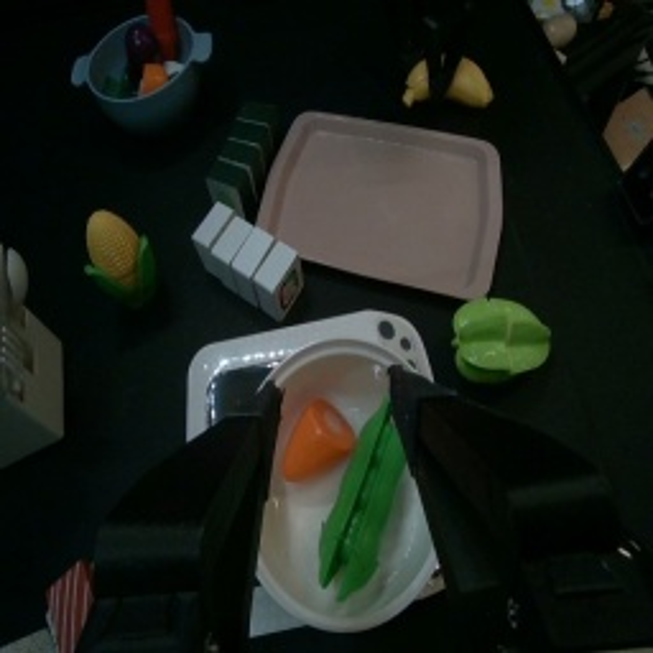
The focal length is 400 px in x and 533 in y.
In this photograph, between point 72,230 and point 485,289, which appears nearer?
point 485,289

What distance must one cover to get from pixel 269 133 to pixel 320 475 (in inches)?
10.14

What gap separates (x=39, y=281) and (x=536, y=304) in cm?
45.0

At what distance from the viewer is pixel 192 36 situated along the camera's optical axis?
42.0 cm

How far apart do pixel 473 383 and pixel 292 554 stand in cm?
16.5

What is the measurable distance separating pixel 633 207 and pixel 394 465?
0.296 meters

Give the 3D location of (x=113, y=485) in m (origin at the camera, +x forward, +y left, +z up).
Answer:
(0.298, 0.161, -0.088)

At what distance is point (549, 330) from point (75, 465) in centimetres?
36.6

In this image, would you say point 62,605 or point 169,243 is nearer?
point 62,605

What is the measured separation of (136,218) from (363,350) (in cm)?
27.6

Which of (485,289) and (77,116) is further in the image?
(77,116)

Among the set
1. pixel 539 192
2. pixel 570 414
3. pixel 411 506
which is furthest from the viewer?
pixel 539 192

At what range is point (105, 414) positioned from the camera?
0.320 metres

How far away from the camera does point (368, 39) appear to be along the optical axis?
1.547 ft

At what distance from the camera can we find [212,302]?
35.2 centimetres

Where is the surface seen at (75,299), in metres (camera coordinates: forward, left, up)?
(0.365, 0.233, 0.021)

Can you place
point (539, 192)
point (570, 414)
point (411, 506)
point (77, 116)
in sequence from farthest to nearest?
1. point (77, 116)
2. point (539, 192)
3. point (570, 414)
4. point (411, 506)

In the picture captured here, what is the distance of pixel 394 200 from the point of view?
37.9 centimetres

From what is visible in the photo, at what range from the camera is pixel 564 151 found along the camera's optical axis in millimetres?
388

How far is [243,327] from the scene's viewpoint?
1.116ft

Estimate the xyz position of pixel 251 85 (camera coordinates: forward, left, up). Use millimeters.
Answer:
(458, 88, 211)

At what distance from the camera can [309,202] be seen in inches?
15.15

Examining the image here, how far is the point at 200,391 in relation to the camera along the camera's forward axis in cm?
29.2
